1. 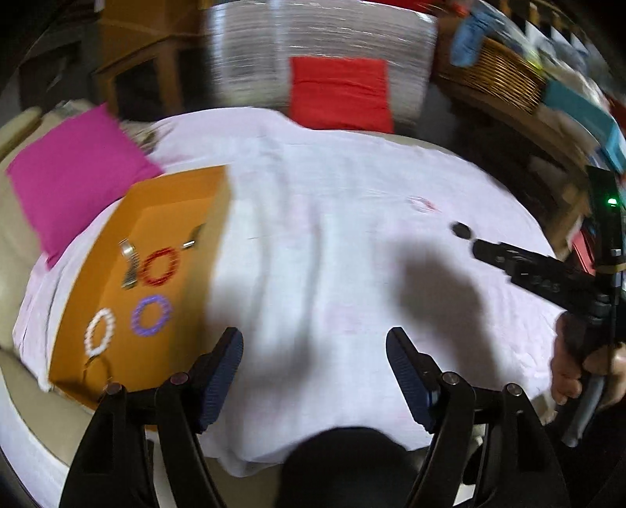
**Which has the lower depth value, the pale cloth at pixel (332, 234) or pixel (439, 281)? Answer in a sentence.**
Between the pale cloth at pixel (332, 234) and pixel (439, 281), the one closer to the camera is pixel (439, 281).

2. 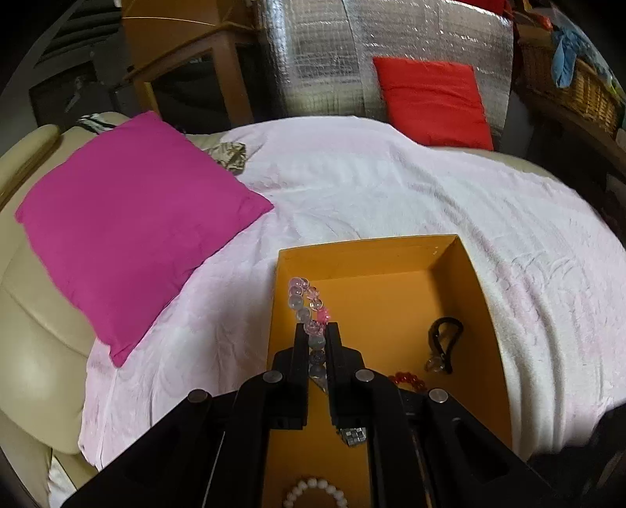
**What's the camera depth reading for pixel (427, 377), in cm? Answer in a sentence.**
Measured from the camera, pixel (427, 377) is 19.8 cm away.

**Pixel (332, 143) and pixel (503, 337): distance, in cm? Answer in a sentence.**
Measured point to point, pixel (332, 143) and pixel (503, 337) are 49.3 cm apart.

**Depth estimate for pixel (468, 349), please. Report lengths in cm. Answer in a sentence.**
The camera's distance to pixel (468, 349) comes out to 19.2 cm.

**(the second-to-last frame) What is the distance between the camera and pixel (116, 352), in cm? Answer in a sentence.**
Pixel (116, 352) appears at a camera distance of 20.8 cm.

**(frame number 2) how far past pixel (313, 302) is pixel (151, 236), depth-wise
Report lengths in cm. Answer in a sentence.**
The additional distance from the camera to pixel (151, 236), beyond pixel (313, 302), is 15.6 cm.

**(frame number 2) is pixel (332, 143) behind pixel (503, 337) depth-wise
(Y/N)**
Y.

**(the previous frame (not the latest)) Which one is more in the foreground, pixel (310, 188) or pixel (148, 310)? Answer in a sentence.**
Between pixel (310, 188) and pixel (148, 310), the one more in the foreground is pixel (148, 310).

